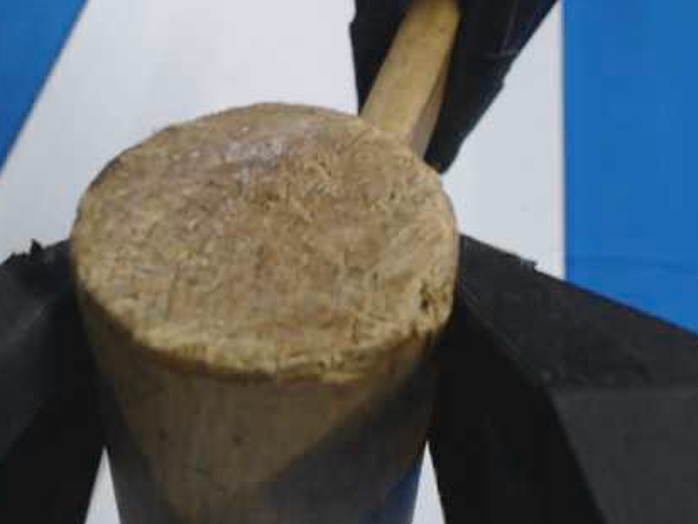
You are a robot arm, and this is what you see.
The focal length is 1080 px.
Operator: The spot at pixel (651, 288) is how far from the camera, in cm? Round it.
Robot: Roughly 40 cm.
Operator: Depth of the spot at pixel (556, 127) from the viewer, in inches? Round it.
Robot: 18 in from the camera.
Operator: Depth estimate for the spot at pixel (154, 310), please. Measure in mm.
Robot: Somewhere near 104 mm.
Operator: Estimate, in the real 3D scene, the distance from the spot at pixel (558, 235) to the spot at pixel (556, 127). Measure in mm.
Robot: Approximately 62 mm.
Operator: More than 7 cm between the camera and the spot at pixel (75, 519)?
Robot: yes
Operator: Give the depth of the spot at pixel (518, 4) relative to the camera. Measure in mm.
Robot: It's roughly 196 mm from the lens.
